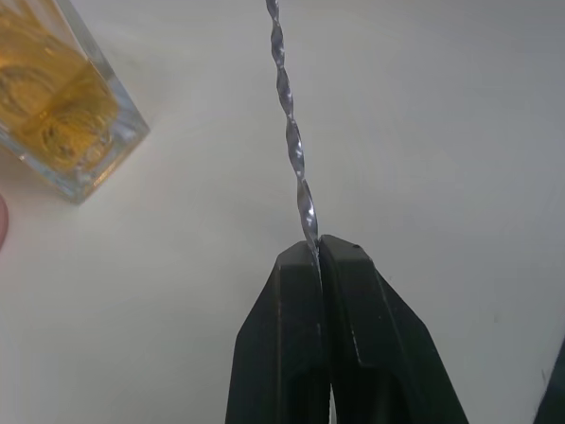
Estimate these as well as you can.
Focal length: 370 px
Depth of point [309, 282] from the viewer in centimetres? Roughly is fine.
7
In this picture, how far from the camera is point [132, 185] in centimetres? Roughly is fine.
18
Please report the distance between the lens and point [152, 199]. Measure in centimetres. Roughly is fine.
18
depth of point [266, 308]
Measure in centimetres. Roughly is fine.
7
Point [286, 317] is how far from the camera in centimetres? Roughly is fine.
6
